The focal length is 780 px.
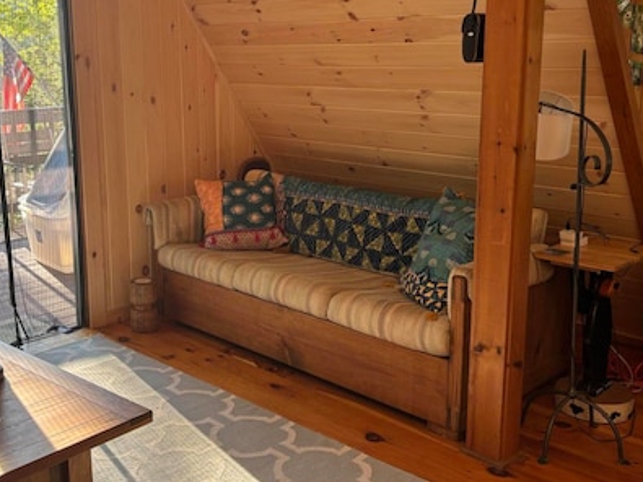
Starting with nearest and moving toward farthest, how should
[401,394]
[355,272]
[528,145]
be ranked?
[528,145]
[401,394]
[355,272]

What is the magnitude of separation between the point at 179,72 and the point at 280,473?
241cm

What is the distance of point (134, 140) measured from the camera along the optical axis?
4.22 m

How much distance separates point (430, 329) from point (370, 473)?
0.59 m

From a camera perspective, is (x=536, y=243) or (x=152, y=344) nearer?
(x=536, y=243)

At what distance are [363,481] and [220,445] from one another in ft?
1.90

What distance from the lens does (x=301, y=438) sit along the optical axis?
3.07 m

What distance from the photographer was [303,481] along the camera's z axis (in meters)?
2.78

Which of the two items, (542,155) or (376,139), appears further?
(376,139)

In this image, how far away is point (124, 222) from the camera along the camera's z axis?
169 inches

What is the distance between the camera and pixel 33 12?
147 inches

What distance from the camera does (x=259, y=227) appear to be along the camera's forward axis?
424cm

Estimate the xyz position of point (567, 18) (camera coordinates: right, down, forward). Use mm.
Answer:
(885, -805, 2879)

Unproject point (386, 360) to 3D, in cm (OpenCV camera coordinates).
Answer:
(26, 49, 326)

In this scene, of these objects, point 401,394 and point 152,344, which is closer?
point 401,394

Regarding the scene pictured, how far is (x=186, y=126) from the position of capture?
4.44 metres

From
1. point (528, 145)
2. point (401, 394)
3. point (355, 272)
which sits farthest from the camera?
point (355, 272)

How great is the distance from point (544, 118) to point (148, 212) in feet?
7.44

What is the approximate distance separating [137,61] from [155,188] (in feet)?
2.35

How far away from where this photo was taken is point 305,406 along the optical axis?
3.37m

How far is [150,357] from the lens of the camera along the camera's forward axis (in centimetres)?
387

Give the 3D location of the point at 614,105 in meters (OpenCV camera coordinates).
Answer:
(1.11, -0.52, 3.04)

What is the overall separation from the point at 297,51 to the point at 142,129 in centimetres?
99
